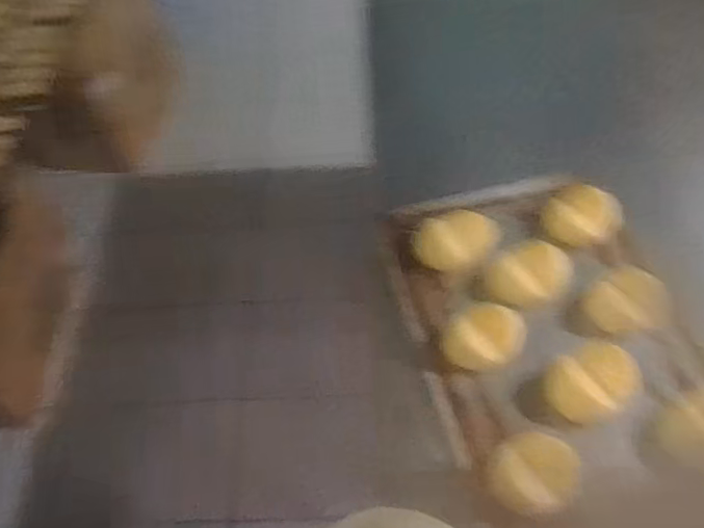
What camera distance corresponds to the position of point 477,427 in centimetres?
63.1

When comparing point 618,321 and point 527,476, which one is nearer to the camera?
point 527,476

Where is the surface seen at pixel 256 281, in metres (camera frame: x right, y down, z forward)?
(-0.311, 0.056, 1.906)

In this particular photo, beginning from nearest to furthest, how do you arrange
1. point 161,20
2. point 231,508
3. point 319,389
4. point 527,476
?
point 527,476, point 231,508, point 319,389, point 161,20

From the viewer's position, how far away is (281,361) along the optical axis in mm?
1789

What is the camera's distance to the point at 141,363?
5.574 feet

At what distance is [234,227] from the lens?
1.901 m

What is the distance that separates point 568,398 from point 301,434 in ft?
3.833

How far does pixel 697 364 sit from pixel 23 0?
5.411 ft

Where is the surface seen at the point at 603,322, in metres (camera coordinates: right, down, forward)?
(0.301, 0.070, 0.702)

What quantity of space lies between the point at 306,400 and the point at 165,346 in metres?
0.447

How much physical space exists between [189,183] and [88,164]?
318 mm

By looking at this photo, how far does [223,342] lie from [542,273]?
4.146 ft

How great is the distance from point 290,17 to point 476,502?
2.536 meters

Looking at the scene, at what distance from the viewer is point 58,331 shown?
5.340 feet

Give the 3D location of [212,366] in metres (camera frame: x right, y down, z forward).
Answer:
(-0.414, 0.305, 1.747)

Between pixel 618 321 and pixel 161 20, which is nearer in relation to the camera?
pixel 618 321

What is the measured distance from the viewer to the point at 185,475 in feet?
5.228

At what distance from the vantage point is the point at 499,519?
59.0 cm

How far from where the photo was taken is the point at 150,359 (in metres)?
1.711

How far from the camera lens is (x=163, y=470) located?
1.592 m

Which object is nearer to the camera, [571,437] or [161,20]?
[571,437]

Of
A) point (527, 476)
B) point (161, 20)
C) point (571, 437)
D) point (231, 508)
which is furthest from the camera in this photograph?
point (161, 20)
